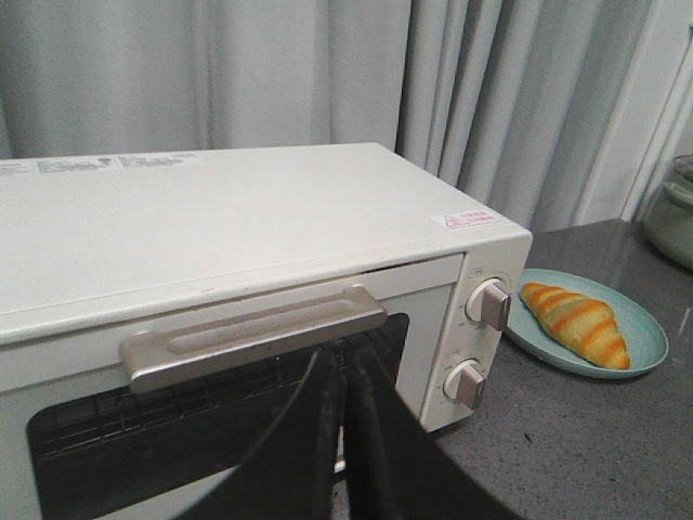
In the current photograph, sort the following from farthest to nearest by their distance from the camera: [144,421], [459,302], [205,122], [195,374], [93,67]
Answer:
[205,122] > [93,67] > [459,302] > [144,421] > [195,374]

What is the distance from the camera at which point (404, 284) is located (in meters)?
0.330

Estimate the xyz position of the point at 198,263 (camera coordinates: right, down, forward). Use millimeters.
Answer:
(-79, 13, 286)

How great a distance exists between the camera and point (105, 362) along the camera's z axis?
260 millimetres

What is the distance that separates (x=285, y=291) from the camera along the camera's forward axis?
0.286 metres

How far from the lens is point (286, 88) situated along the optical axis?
53.4 cm

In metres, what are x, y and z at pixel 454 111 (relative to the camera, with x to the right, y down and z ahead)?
(0.133, -0.159, 0.666)

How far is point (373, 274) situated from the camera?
1.031 ft

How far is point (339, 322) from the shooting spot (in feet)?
0.889

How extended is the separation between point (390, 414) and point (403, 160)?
393 millimetres

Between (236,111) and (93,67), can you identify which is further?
(236,111)

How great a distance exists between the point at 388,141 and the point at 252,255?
14.85 inches

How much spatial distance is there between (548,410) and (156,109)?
45.6 centimetres

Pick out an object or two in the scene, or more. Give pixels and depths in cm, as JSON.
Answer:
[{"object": "door handle", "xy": [256, 335], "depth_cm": 25.5}]

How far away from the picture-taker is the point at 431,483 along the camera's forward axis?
6.7 cm

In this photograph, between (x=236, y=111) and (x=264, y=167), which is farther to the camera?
(x=236, y=111)

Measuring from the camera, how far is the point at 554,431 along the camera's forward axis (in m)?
0.479

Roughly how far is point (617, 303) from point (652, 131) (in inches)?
16.30
